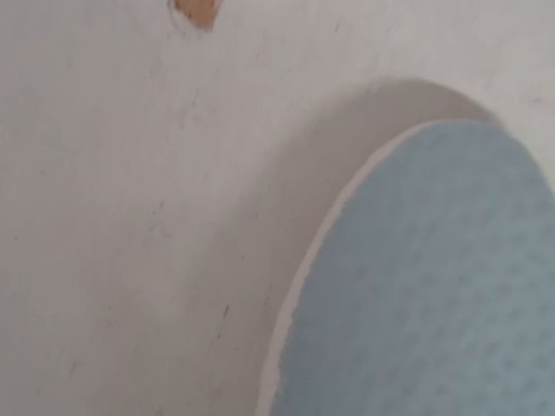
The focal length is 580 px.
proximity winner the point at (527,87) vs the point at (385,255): the point at (385,255)
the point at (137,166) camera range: 11 cm
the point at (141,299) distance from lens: 11 cm
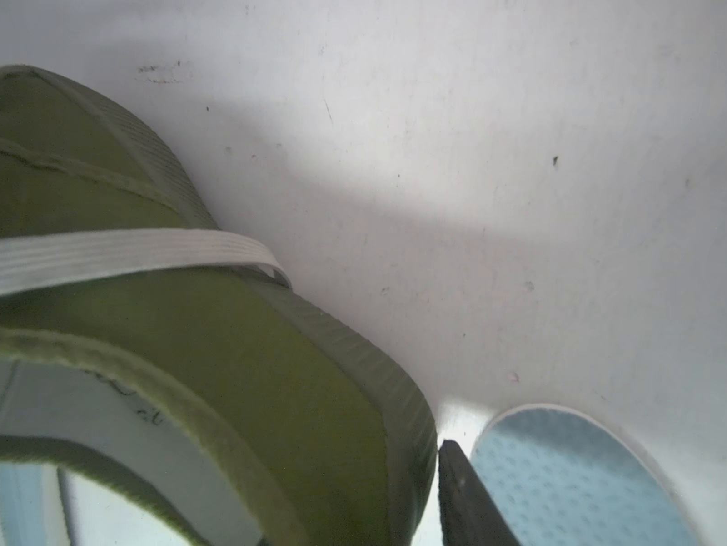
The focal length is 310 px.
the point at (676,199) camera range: 10 cm
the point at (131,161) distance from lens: 11 cm
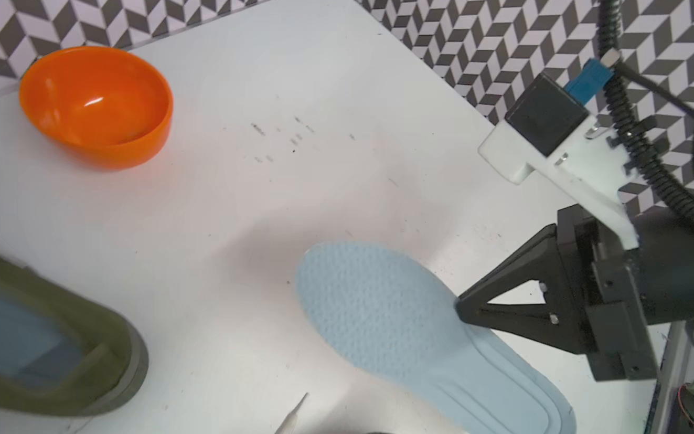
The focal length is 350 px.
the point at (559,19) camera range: 52 cm
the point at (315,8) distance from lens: 58 cm
